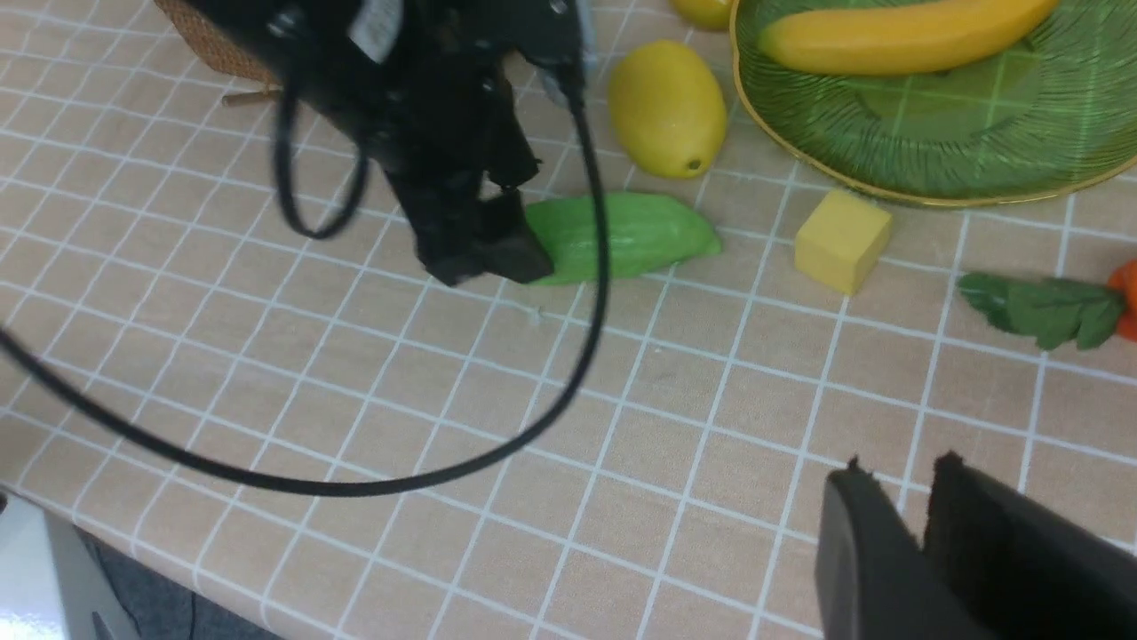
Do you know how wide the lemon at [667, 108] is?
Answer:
Best guess: 65 millimetres.
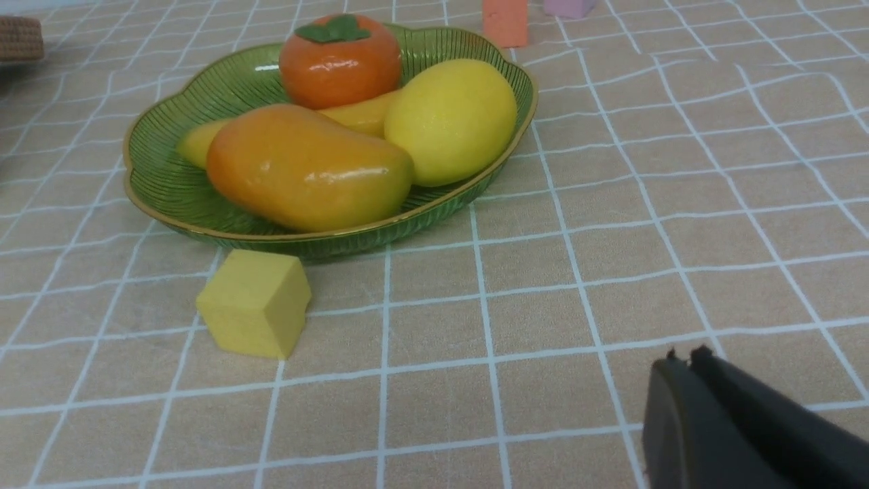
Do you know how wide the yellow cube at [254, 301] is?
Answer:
Best guess: 48 millimetres.
